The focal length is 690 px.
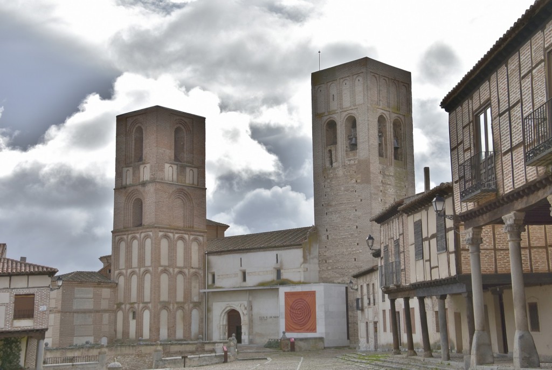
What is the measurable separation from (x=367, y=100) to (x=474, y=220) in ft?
110

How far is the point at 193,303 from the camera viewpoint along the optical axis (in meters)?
52.3

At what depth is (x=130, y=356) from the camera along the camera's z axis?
36750mm

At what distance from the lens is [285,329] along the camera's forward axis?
147 feet

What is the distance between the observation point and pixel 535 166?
515 inches

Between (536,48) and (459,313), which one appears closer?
(536,48)

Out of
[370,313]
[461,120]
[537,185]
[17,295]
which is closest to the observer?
[537,185]

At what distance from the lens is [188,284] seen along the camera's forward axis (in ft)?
172

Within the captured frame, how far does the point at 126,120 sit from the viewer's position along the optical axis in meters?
56.8

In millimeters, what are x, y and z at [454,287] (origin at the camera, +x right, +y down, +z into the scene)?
(5213, 2981, 20234)

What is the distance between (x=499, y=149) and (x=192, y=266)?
1575 inches

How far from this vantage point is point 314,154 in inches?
2032

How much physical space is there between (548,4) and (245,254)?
130 ft

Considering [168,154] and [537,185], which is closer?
[537,185]

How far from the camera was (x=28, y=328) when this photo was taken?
3097cm

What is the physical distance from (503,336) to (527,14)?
12857mm

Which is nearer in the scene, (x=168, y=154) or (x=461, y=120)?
(x=461, y=120)

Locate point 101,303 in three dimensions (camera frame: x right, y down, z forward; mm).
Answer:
(-12861, 8746, 51000)

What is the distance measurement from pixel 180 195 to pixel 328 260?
1359 centimetres

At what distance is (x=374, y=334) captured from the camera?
37.9 metres

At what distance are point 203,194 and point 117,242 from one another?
7748mm

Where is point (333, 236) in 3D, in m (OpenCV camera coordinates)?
(4.02, 3.59, 48.44)

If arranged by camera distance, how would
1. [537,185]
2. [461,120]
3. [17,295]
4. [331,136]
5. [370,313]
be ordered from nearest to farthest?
1. [537,185]
2. [461,120]
3. [17,295]
4. [370,313]
5. [331,136]
